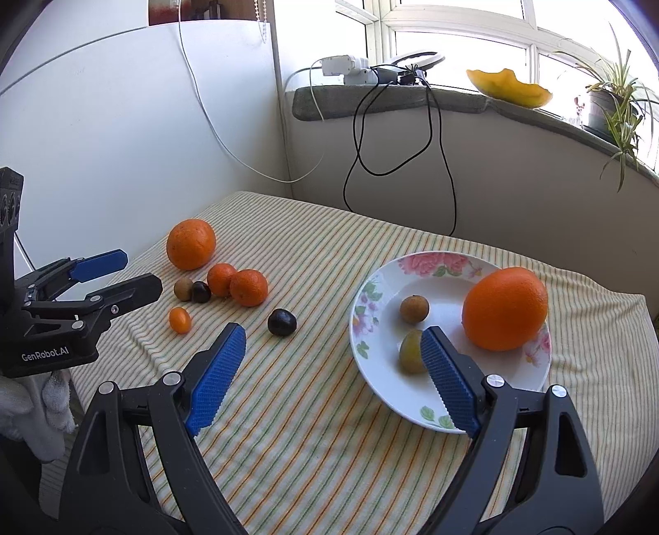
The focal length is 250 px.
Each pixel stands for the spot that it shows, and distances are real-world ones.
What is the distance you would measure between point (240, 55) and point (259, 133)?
7.58 inches

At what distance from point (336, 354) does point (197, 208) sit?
1.286 ft

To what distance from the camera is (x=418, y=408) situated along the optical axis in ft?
0.436

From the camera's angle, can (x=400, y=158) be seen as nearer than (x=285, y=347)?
No

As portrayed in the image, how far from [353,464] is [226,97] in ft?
1.883

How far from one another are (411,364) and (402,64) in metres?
0.987

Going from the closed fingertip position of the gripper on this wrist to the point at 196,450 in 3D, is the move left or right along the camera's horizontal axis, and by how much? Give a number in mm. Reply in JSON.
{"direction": "left", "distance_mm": 36}

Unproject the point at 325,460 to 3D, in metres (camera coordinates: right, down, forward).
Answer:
(-0.004, 0.132, 0.128)

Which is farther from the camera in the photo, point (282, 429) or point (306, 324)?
point (306, 324)

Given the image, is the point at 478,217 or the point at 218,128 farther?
the point at 478,217

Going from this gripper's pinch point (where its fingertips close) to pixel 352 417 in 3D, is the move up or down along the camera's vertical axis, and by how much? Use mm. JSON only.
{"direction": "down", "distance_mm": 72}

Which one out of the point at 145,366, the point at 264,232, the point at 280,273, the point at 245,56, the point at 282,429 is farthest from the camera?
the point at 245,56

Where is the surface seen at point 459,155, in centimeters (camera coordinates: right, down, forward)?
(23.4, -19.2, 39.4)

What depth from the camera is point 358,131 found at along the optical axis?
0.451 m

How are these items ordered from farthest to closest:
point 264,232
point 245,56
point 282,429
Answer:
point 245,56
point 264,232
point 282,429

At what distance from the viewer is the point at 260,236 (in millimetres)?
342

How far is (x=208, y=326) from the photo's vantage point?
225mm

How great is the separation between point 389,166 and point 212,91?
0.384 m

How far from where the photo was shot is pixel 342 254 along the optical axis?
0.299 m

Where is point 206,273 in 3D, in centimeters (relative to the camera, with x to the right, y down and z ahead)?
(-15.9, 1.6, 29.3)

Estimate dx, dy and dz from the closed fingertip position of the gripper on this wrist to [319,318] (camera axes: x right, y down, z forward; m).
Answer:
(-0.012, 0.017, 0.101)

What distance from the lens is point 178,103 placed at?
315 mm

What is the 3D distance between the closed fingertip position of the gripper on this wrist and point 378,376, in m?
0.055

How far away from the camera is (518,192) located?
0.366 metres

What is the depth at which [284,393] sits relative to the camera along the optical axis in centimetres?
17.0

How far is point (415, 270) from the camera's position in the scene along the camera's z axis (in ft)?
0.764

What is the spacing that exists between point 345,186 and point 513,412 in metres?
0.551
